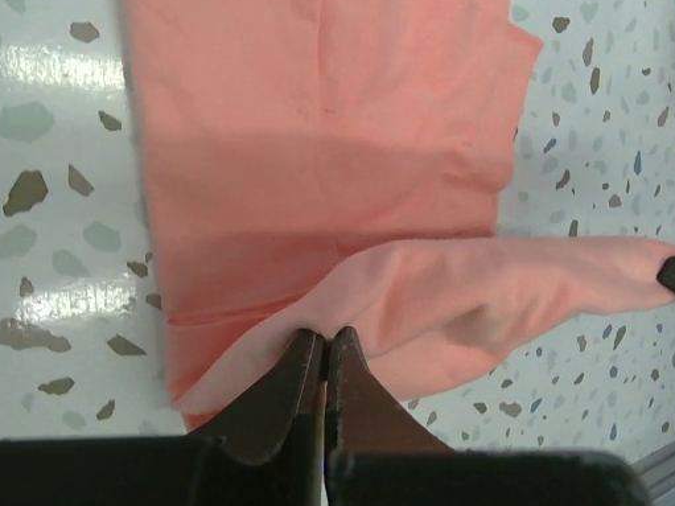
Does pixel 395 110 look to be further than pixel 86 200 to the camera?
Yes

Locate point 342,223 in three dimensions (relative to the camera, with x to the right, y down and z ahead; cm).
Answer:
(0.3, -1.6, 28.2)

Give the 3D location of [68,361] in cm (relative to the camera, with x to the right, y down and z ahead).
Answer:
(-11.8, 4.7, 22.9)

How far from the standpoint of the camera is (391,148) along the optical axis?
28.7 centimetres

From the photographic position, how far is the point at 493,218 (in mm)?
350

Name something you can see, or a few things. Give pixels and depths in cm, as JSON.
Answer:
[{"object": "pink t-shirt", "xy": [322, 126], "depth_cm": 26.3}]

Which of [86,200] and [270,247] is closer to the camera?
[86,200]

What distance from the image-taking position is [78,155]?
0.706 feet

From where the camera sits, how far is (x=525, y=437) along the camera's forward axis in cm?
43.4

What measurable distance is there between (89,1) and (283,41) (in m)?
0.08

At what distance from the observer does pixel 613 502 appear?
1.20 inches

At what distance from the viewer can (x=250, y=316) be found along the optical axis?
257mm

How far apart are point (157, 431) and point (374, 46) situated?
0.23 m

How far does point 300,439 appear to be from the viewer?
7.4cm

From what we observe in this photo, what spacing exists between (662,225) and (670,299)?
29.7 cm

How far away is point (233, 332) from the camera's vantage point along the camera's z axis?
0.25 metres

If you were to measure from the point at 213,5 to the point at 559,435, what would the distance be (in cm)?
44.6

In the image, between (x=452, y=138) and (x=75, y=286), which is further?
(x=452, y=138)
